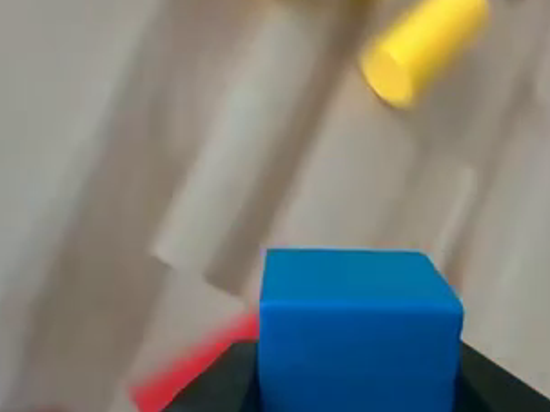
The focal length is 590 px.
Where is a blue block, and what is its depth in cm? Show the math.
Pixel: (358, 363)
Edges: (258, 359), (458, 362)
Span in the image = sqrt((458 - 258)^2 + (362 - 359)^2) = 200 px
Actual span ≈ 3.0 cm
Depth = focal length * actual span / span in the image = 590 * 3.0 / 200 = 8.8 cm
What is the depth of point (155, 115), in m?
0.24
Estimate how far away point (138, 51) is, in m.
0.24
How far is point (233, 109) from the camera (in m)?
0.25
